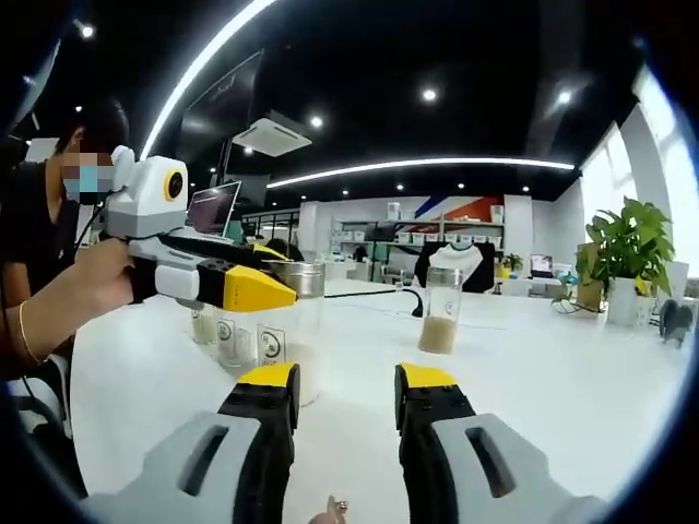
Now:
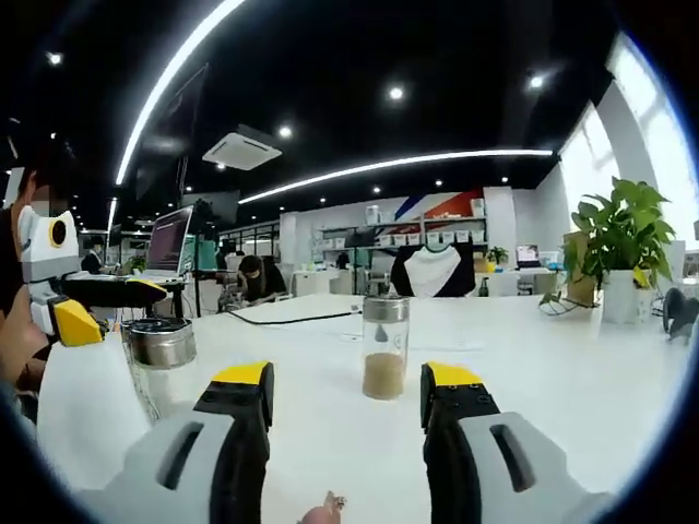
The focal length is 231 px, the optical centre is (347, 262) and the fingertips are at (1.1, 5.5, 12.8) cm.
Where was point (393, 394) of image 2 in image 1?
[445, 350]
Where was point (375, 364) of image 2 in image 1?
[431, 323]
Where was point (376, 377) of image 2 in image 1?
[433, 332]
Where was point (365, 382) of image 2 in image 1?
[422, 339]
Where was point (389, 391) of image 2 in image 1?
[443, 346]
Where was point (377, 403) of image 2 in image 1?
[431, 357]
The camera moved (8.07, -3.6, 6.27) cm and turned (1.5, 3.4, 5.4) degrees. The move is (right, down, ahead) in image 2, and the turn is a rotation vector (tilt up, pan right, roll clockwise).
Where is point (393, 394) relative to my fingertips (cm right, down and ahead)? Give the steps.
In image 1: (445, 350)
Lens distortion: too large to triangulate
Depth by eye ≈ 23.8 cm
Right of the camera ≈ 5.5 cm
Down from the camera ≈ 15.8 cm
From the fingertips = (right, down, depth) − fingertips = (5.5, 15.8, 23.8) − (1.1, 5.5, 12.8) = (4.4, 10.3, 11.0) cm
Would the fingertips close on that exact spot? no
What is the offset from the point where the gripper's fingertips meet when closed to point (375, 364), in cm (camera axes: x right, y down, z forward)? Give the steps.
In image 1: (431, 323)
Lens distortion: too large to triangulate
Depth by eye ≈ 24.5 cm
Right of the camera ≈ 3.1 cm
Down from the camera ≈ 11.7 cm
From the fingertips = (right, down, depth) − fingertips = (3.1, 11.7, 24.5) − (1.1, 5.5, 12.8) = (2.0, 6.2, 11.7) cm
Would the fingertips close on that exact spot? no
